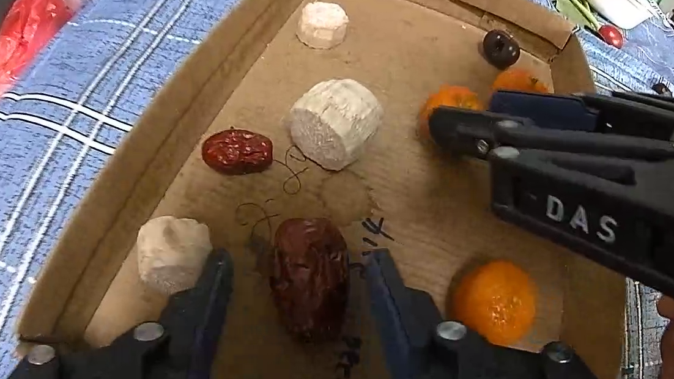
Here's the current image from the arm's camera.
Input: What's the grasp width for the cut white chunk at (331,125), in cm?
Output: About 3.2 cm
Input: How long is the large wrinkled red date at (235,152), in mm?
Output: About 30 mm
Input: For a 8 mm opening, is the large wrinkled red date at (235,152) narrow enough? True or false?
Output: False
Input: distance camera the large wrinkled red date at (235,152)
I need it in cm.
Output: About 15.2 cm
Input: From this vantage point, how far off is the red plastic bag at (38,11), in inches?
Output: About 18.1 in
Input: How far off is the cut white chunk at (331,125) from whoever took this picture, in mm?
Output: About 143 mm
